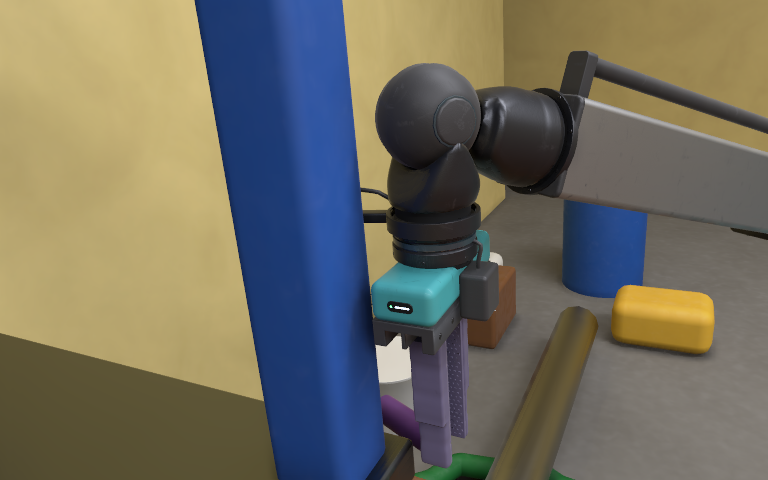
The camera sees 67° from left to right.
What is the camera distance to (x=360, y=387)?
427 millimetres

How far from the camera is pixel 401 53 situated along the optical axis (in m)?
3.129

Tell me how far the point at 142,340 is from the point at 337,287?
5.095 feet

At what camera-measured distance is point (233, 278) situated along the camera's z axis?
2.088 meters

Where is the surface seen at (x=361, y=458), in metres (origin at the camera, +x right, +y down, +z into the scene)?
(-0.017, 0.163, 0.438)

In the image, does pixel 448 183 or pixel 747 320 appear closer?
pixel 448 183

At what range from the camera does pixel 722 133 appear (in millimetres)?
5012

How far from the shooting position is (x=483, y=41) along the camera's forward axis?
4.311 meters

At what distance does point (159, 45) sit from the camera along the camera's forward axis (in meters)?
1.717

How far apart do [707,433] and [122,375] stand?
85.18 inches

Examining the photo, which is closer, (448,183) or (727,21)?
(448,183)

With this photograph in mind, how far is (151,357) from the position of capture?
1786mm

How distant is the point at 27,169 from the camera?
1.403 meters

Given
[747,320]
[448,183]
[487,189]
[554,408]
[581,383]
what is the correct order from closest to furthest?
[448,183] → [554,408] → [581,383] → [747,320] → [487,189]

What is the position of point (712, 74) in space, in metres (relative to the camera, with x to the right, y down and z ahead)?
(2.750, -1.386, 4.903)

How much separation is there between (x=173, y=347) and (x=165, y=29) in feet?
3.194

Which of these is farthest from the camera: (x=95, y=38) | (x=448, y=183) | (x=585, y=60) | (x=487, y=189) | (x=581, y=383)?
(x=487, y=189)

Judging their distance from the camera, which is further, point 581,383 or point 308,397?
point 581,383

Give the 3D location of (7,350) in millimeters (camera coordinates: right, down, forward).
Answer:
(-448, 131, 696)

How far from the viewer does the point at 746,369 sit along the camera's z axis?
2.476 m

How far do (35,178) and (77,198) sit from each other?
4.76 inches

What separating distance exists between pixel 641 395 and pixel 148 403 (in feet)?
7.386

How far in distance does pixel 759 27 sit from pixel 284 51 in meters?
5.522
